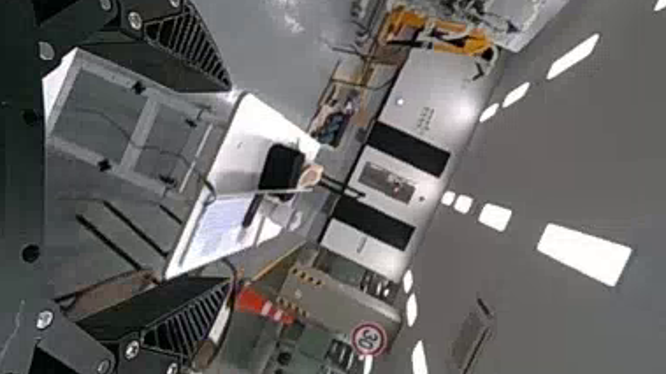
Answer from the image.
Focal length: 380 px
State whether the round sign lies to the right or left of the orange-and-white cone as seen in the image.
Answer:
right
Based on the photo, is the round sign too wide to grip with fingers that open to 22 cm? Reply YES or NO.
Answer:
YES
